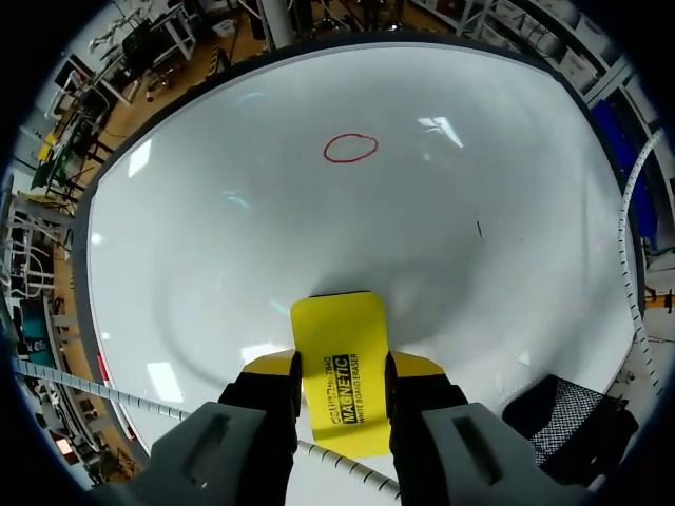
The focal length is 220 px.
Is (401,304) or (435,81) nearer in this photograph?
(401,304)

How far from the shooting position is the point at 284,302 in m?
0.14

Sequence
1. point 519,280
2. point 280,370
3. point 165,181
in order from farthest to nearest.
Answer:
point 165,181
point 519,280
point 280,370

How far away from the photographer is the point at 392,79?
0.517 feet

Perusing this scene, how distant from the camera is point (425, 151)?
147mm

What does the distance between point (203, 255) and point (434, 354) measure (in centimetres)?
18.0

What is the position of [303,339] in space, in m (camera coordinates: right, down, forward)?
(-0.019, 0.040, 0.101)

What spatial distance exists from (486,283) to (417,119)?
0.456ft

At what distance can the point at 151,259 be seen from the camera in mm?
146

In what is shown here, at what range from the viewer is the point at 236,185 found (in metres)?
0.15

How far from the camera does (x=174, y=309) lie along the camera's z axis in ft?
0.46

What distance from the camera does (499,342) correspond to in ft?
0.42

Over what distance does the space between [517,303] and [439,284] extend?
0.243 ft

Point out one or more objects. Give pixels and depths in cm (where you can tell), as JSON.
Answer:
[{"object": "black mesh holder", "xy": [570, 422]}, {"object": "yellow eraser", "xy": [340, 333], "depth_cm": 10.1}]

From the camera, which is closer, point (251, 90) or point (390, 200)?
point (390, 200)

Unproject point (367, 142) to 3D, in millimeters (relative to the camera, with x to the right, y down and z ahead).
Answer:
(18, -85, 149)

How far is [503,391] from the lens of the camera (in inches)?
4.81
